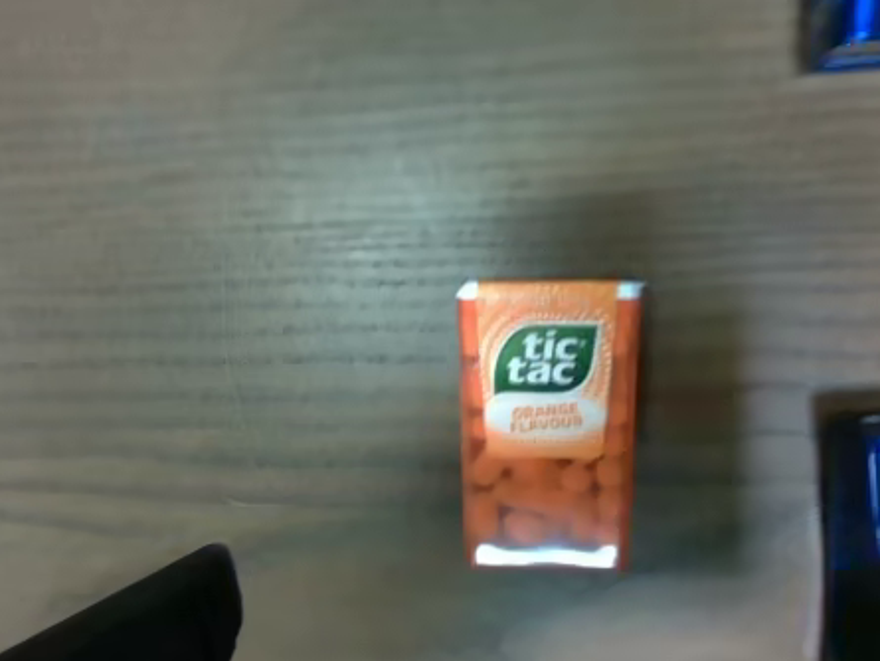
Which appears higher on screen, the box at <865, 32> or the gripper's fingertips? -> The box at <865, 32>.
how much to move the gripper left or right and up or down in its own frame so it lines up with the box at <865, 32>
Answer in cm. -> Right by 6.0 cm; up by 7.6 cm.
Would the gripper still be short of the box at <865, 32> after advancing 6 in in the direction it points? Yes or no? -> No.
